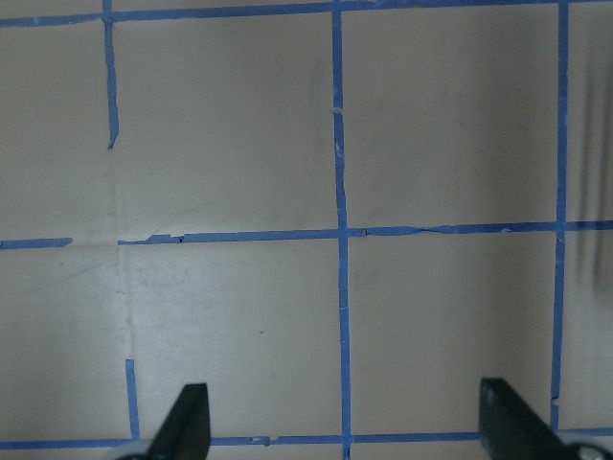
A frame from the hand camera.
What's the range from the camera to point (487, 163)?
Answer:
Roughly 47.9 cm from the viewpoint.
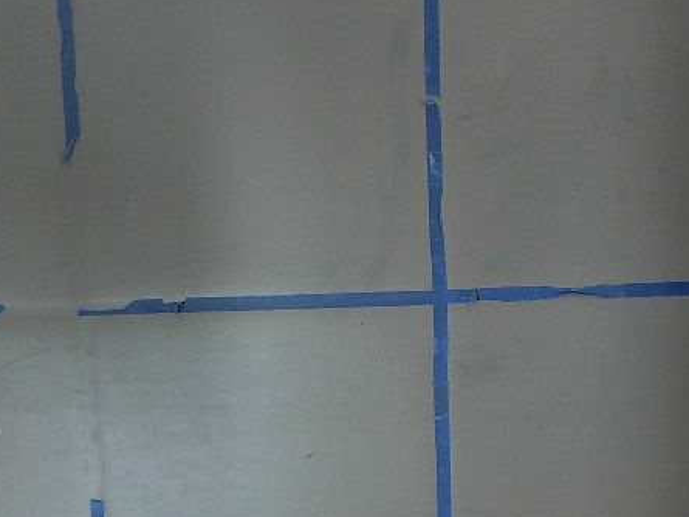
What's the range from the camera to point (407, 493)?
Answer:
Roughly 50.0 cm from the viewpoint.
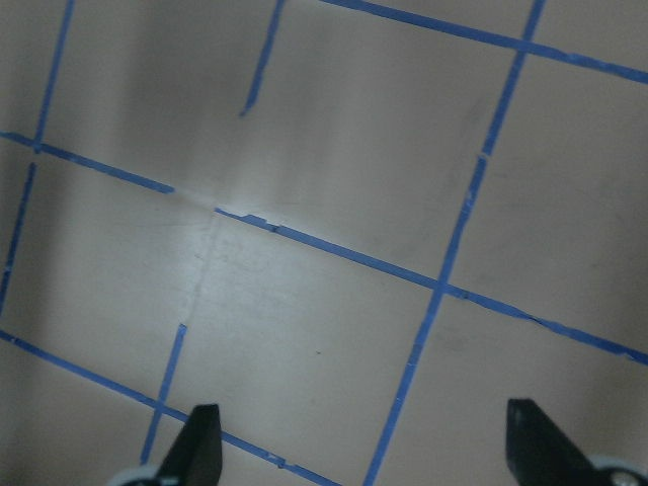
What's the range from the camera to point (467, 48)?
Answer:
Roughly 44.9 cm from the viewpoint.
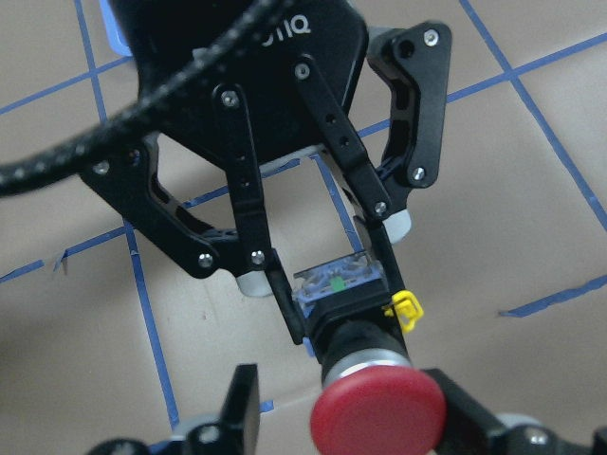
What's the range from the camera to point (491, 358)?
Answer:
Roughly 41.9 cm from the viewpoint.
